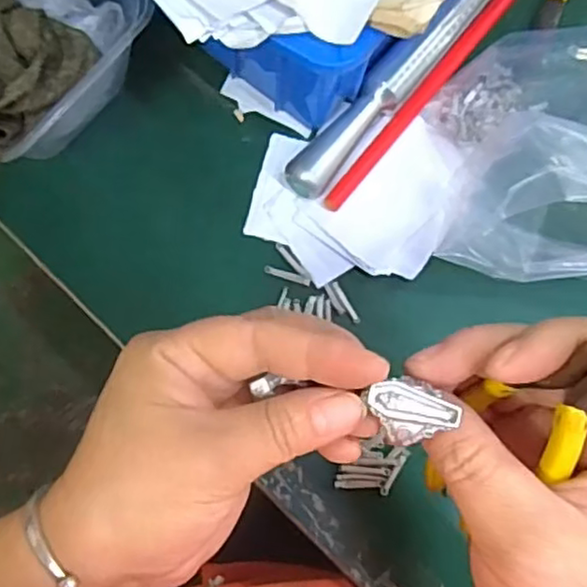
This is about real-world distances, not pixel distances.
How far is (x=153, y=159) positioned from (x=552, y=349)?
22.5 centimetres

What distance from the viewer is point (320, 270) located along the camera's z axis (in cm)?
33.5

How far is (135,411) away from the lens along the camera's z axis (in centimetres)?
19.2

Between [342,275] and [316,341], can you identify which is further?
[342,275]

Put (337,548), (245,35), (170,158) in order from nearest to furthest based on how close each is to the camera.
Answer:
(245,35) → (337,548) → (170,158)

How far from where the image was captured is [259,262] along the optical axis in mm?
337

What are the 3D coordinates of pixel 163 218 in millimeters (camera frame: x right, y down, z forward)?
(-71, -39, 340)

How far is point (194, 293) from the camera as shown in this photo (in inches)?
13.18

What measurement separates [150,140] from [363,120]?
109mm

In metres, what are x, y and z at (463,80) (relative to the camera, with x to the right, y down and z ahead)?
(0.080, -0.104, 0.356)

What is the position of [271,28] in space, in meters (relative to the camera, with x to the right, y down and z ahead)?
(-0.011, -0.099, 0.260)

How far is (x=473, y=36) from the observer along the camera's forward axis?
36.0 centimetres

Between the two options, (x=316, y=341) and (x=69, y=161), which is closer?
(x=316, y=341)

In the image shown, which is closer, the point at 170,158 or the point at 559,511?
the point at 559,511

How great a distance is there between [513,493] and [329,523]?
14.1 cm

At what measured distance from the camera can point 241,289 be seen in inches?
13.19

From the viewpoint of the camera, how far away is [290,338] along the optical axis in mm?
205

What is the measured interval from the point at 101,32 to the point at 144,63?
0.131 feet

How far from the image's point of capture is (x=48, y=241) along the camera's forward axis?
0.329 metres

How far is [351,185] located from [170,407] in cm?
18.1

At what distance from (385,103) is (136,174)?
5.11 inches

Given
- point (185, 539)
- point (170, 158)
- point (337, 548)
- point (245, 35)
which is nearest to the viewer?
point (185, 539)

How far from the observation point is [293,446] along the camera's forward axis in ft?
0.657
